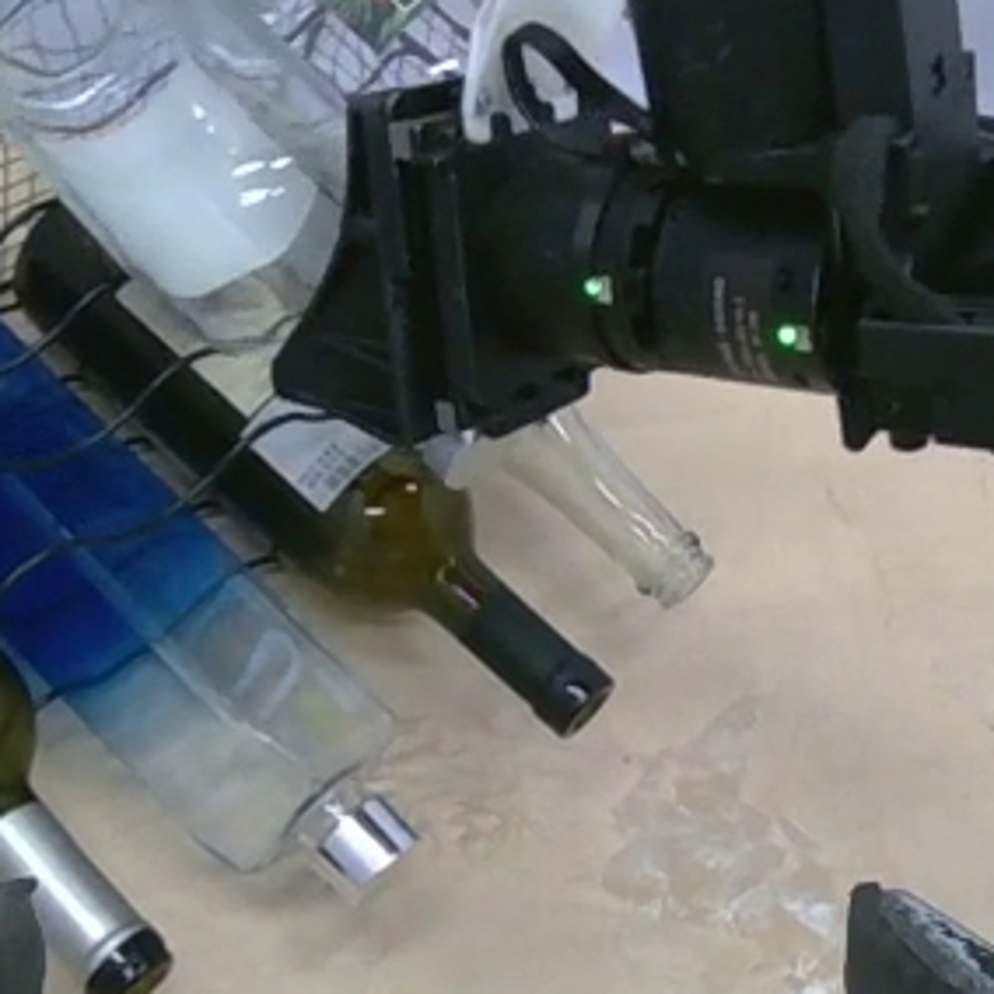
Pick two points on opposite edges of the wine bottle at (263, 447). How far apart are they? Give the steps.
True size ~ 28.9 cm
Edges: (19, 275), (608, 691)
Size in the image = sqrt((608 - 19)**2 + (691 - 275)**2) = 721 px
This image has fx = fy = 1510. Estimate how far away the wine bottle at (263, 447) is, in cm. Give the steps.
Distance = focal length * true size / size in the image = 1510 * 28.9 / 721 = 60.5 cm
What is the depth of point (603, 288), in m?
0.395
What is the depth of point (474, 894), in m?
0.569
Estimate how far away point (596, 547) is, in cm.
67.1
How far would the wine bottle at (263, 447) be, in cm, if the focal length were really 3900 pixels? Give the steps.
Distance = focal length * true size / size in the image = 3900 * 28.9 / 721 = 156.3 cm
